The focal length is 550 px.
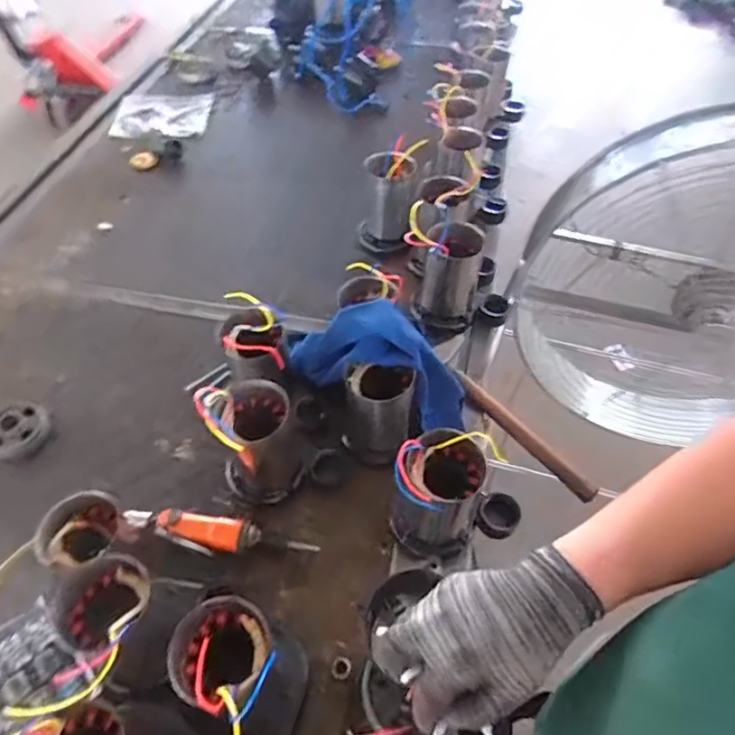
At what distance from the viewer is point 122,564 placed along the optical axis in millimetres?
581

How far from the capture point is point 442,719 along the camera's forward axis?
40.5 cm

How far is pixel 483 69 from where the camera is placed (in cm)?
124.4

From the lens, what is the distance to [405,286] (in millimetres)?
1053

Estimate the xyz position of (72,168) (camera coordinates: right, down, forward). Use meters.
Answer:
(-0.615, -0.415, 1.145)

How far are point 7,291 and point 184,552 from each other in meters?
0.63

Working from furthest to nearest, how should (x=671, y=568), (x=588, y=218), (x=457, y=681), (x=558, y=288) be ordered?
(x=558, y=288) > (x=588, y=218) > (x=671, y=568) > (x=457, y=681)

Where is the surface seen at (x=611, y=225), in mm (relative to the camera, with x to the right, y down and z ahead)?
(503, -293, 1131)

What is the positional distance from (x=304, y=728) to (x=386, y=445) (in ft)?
1.16

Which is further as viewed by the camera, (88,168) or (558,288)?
(558,288)

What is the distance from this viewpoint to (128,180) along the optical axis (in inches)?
49.91

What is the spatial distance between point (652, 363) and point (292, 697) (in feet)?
4.70

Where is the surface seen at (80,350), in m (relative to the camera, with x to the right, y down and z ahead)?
(-0.471, -0.027, 0.902)

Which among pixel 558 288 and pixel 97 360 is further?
pixel 558 288

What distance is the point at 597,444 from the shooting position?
1.43m

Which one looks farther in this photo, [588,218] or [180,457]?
[588,218]

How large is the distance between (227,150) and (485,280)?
81.1cm

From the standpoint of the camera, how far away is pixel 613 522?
468mm

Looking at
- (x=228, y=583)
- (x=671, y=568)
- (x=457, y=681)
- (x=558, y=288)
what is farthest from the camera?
(x=558, y=288)

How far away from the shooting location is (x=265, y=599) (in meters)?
0.71

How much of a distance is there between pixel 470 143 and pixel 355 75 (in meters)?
0.57

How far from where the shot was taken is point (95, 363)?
90.6 cm

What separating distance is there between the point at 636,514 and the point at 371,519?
1.310ft
